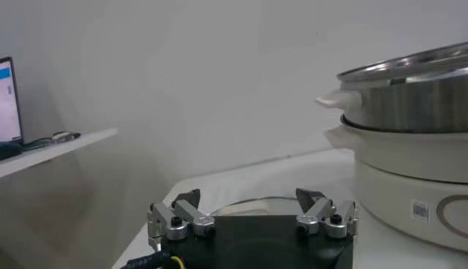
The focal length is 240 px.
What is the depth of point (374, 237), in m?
0.33
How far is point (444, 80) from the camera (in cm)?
22.6
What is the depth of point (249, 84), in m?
0.68
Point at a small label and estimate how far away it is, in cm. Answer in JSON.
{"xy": [420, 207], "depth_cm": 28.0}
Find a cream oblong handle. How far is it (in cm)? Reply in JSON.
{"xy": [345, 100], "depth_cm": 32.1}
